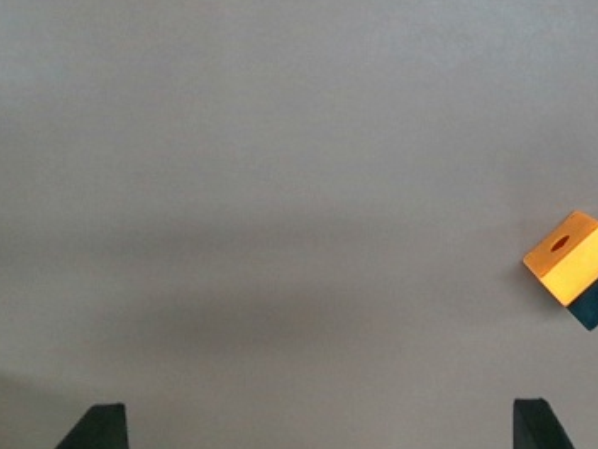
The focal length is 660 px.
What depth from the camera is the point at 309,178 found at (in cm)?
62.5

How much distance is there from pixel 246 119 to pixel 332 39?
11.0 centimetres

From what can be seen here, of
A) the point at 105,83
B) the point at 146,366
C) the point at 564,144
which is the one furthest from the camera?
the point at 146,366

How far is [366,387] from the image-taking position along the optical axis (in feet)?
2.164

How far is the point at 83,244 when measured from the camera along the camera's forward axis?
665 mm

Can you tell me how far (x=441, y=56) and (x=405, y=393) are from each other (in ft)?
1.084

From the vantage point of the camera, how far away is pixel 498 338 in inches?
24.93

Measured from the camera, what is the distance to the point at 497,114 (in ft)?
1.938

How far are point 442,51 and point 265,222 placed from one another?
0.765 ft

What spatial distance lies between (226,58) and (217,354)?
0.950 ft

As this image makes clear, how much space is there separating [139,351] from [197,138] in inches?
8.73

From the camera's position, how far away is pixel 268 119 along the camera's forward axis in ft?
2.030

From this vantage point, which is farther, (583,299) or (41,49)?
(41,49)

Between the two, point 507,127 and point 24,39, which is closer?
point 507,127

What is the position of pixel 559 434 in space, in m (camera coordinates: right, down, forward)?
(0.052, 0.042, 0.128)

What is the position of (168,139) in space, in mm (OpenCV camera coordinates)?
(-123, -81, 634)

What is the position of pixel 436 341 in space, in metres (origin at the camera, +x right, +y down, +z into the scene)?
(0.135, 0.114, 0.642)

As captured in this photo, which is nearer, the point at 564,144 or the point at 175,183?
the point at 564,144

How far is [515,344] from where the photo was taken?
633 millimetres

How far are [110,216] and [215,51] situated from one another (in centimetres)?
18.9

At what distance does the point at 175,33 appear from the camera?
2.014ft

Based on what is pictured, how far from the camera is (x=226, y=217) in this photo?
25.29 inches

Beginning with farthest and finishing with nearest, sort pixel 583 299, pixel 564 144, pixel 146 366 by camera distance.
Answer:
pixel 146 366 → pixel 564 144 → pixel 583 299
